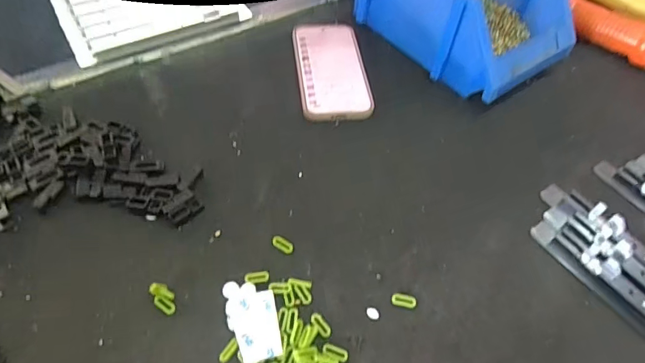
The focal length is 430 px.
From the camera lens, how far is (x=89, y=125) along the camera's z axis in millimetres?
433

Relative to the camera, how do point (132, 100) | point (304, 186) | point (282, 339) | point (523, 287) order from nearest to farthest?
point (282, 339) → point (523, 287) → point (304, 186) → point (132, 100)

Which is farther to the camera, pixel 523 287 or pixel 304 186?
pixel 304 186

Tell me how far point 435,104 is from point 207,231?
0.290 meters

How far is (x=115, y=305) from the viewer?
1.110 feet

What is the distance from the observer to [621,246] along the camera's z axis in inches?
14.59

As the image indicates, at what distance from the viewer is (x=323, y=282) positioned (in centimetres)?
35.7

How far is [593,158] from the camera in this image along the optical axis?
45.2cm

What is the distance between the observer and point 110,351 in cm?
31.7

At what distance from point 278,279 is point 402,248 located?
11.2 centimetres

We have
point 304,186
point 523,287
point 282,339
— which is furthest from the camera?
point 304,186

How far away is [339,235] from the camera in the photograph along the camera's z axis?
38.8 cm

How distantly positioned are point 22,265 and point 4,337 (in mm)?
61

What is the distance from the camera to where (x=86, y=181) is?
0.393 m

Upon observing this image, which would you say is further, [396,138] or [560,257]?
[396,138]

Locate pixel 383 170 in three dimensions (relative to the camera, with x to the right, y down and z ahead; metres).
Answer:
(0.061, -0.011, 0.432)

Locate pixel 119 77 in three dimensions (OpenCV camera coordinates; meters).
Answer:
(-0.230, -0.117, 0.491)

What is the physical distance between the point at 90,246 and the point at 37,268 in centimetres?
4.1

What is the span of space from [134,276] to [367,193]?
217mm

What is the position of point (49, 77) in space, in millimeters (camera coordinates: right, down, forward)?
(-305, -116, 482)

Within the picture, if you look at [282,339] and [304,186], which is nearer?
[282,339]

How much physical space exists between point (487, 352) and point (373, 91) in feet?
0.954

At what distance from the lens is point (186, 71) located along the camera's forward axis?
507 mm
